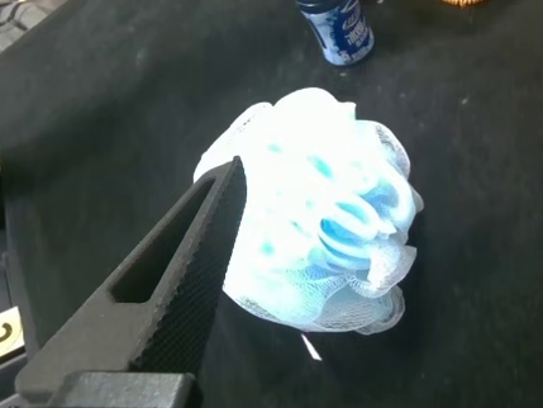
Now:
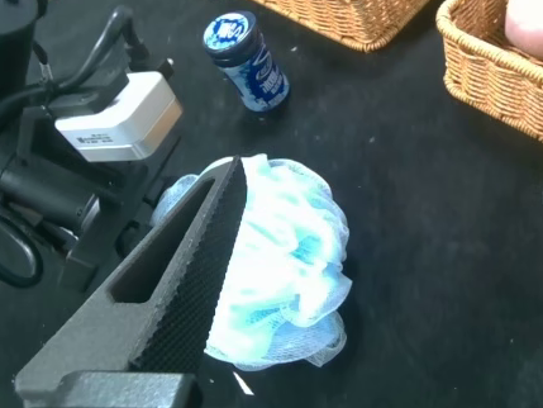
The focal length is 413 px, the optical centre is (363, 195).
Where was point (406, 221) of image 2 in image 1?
[501, 192]
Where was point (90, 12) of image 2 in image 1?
out of view
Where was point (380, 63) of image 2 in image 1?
[477, 19]
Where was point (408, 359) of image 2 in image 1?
[496, 343]
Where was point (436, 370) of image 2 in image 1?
[528, 359]
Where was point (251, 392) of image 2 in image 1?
[319, 357]
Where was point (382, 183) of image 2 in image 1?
[475, 148]
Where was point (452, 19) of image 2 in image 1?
out of view
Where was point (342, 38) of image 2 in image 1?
out of view
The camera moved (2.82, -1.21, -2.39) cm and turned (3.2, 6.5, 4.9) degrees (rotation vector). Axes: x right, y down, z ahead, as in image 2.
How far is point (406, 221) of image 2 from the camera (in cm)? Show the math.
Match in image 1: (501, 192)
Lens distortion: small
Without the rotation = (501, 192) rotated by (-3.2, -6.5, -4.9) degrees = (451, 205)
Shift in x = 451 − 406 = 45 px
Pixels from centre = 451 − 363 = 88 px
Depth = (focal length × move right − pixels from centre × move ahead) ÷ shift = (413 × 2.82 − 88 × (-2.39)) ÷ 45 = (1164.66 − (-210.32)) ÷ 45 = 1374.98 ÷ 45 = 30.6 cm
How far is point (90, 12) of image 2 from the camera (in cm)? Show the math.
Match in image 1: out of view, so can't triangulate
Estimated depth ≈ 59.0 cm
